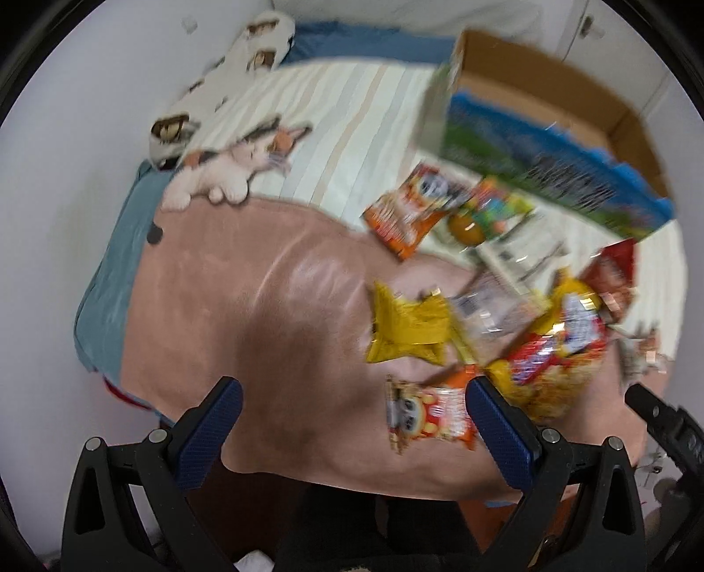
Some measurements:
Which is closest to the camera between the spot at (409, 469) and the spot at (350, 166)?
Answer:
The spot at (409, 469)
How far away does the spot at (452, 298) sit from the point where this was shot? (Unit: centimeters)
Answer:
26.1 cm
How far is the spot at (248, 470) from me, looking through this camera? (Unit: centimeters)
Answer:
24.9 cm
Give the depth of the spot at (317, 258) relative to the camera. (Unit: centimeters)
Answer:
27.3 cm
So how far away from us is the spot at (364, 353) in this picture? (Unit: centimeters)
Answer:
25.6 cm
